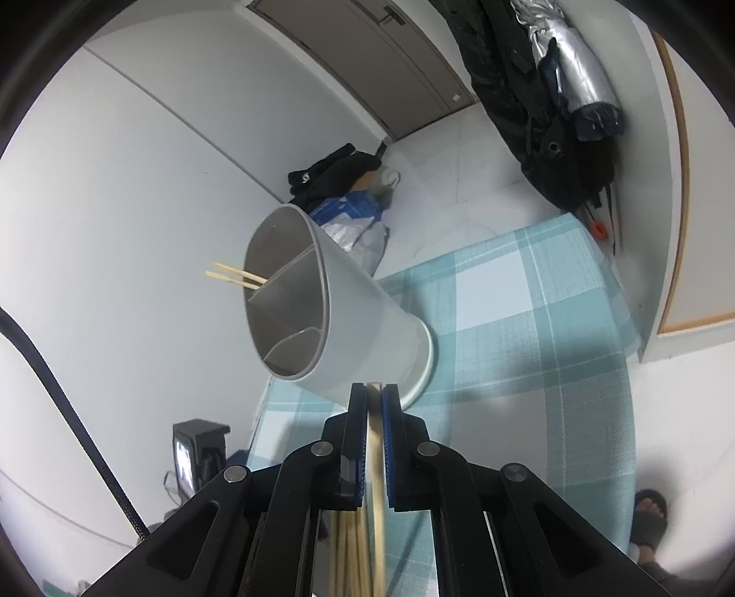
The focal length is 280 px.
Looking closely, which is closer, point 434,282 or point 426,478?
point 426,478

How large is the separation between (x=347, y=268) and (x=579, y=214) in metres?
0.806

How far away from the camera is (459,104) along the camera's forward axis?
1.779 m

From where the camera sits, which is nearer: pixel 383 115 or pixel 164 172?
pixel 164 172

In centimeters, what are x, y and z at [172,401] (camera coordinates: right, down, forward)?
(-75.4, 30.6, 81.3)

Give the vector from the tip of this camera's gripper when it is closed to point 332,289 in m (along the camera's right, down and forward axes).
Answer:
(-0.028, -0.055, 0.047)

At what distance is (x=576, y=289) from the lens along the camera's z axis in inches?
7.44

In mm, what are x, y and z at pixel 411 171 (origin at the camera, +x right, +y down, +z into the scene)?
(226, -933, 1620)

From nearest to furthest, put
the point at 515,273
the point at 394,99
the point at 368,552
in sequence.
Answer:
1. the point at 368,552
2. the point at 515,273
3. the point at 394,99

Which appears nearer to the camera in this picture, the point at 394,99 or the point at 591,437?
the point at 591,437

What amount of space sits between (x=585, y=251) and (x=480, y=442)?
0.610 feet

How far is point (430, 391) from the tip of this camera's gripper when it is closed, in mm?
121

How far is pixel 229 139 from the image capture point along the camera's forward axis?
1108 mm

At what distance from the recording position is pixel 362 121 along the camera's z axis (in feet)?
6.809

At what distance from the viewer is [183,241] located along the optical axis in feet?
3.028

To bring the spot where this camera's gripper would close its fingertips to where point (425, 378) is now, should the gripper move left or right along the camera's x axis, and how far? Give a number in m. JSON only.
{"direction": "right", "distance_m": 0.041}

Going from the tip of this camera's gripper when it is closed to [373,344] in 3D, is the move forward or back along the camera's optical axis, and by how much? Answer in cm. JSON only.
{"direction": "forward", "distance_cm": 7.1}

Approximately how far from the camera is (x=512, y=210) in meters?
0.877

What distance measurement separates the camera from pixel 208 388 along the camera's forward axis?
93.7cm

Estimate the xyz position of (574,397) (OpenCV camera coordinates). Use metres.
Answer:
(0.135, 0.054, 0.153)

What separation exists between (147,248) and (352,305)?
1088mm

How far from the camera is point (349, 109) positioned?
197.3 centimetres

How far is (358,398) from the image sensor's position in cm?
10.6

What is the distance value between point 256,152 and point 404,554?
1660 mm

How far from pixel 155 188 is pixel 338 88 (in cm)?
184.8

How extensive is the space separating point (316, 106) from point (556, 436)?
2339 mm

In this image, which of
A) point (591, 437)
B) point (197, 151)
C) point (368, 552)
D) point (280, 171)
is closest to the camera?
point (591, 437)
